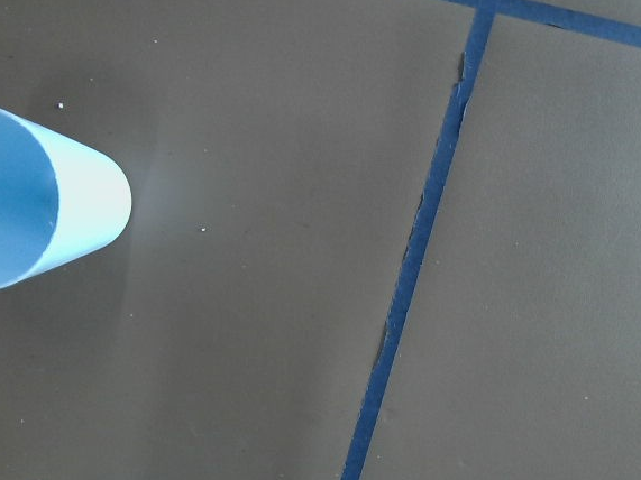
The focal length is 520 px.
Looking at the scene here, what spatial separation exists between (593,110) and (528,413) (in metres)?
0.166

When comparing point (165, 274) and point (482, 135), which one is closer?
point (482, 135)

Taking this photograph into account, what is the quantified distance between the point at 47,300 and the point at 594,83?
327mm

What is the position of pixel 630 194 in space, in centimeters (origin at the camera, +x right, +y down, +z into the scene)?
(16.2, -2.4, 26.8)

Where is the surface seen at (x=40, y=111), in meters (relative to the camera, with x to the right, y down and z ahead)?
(-0.160, -0.074, 0.300)

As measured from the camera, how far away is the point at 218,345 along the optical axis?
298 millimetres

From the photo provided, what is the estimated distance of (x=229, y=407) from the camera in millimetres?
300

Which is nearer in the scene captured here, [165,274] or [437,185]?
[437,185]

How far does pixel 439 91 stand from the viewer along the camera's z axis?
275 millimetres

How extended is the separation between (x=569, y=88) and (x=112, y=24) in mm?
251

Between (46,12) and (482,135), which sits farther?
(46,12)

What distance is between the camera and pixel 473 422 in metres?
0.285

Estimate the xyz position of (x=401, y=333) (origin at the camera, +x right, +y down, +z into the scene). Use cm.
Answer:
(4.5, 5.2, 28.7)

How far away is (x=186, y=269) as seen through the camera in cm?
29.7

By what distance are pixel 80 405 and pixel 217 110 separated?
7.52 inches

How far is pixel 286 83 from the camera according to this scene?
0.930ft

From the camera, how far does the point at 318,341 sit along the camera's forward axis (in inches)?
11.50

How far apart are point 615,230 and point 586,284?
0.032m

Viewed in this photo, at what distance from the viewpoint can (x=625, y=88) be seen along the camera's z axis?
0.868 ft

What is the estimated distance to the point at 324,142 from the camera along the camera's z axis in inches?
11.17

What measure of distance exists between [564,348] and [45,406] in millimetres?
300
